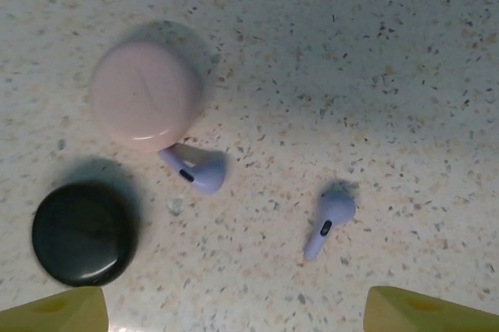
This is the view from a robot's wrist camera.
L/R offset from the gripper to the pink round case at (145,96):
Left by 0.037m.
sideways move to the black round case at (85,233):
Left by 0.065m.
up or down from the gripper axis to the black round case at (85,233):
Down.
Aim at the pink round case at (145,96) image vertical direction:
Up.
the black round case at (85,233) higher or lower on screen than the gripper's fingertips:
Higher.
